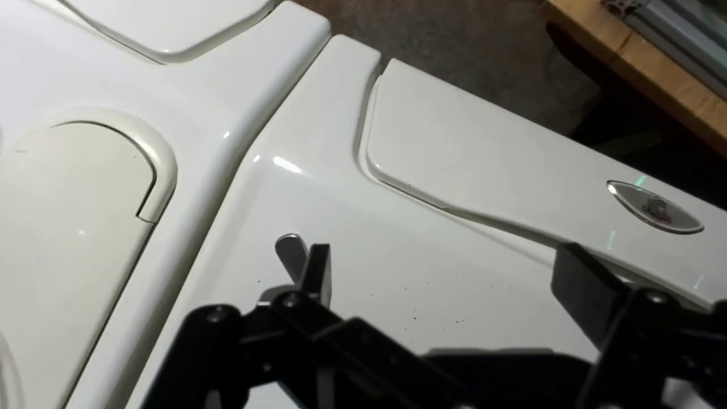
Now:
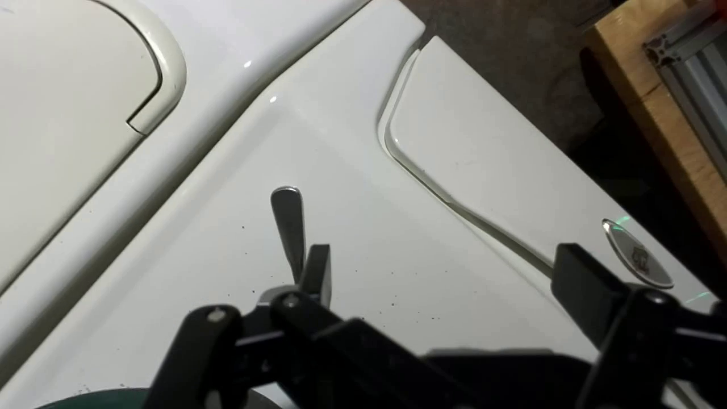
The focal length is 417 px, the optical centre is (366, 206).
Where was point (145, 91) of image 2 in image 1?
[144, 186]
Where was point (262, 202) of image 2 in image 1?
[269, 253]
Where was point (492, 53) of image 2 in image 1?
[478, 49]
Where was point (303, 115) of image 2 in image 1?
[285, 165]
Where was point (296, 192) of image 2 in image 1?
[297, 237]
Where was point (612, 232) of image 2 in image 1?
[620, 192]
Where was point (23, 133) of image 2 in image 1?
[54, 249]
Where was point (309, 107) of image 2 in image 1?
[289, 157]
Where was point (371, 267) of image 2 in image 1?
[385, 288]
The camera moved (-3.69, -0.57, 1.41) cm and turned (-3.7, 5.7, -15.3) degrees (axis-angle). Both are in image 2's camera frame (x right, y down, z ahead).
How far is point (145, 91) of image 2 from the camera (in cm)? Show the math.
Same point in image 1: (144, 186)
Lens distortion: small
Without the rotation = (144, 186) rotated by (3.7, -5.7, 15.3) degrees = (104, 89)
Parallax in x = 104 − 145 = -41 px
Pixels from centre = 104 − 366 = -262 px
Depth = (focal length × move right − pixels from centre × move ahead) / parallax = (417 × (-3.69) − (-262) × 1.41) / (-41) = (-1538.73 − (-369.42)) / (-41) = -1169.31 / (-41) = 28.5 cm
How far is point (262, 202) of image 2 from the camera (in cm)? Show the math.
Same point in image 1: (269, 253)
Lens distortion: small
Without the rotation = (269, 253) rotated by (3.7, -5.7, 15.3) degrees = (219, 194)
Parallax in x = 219 − 262 = -43 px
Pixels from centre = 219 − 366 = -147 px
Depth = (focal length × move right − pixels from centre × move ahead) / parallax = (417 × (-3.69) − (-147) × 1.41) / (-43) = (-1538.73 − (-207.27)) / (-43) = -1331.46 / (-43) = 31.0 cm
